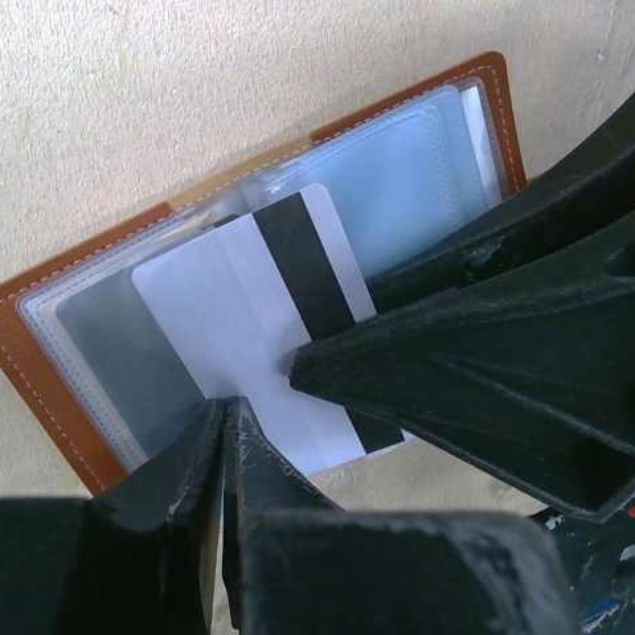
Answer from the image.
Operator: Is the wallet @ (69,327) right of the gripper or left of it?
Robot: left
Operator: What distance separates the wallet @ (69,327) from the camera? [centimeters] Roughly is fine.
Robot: 13 cm
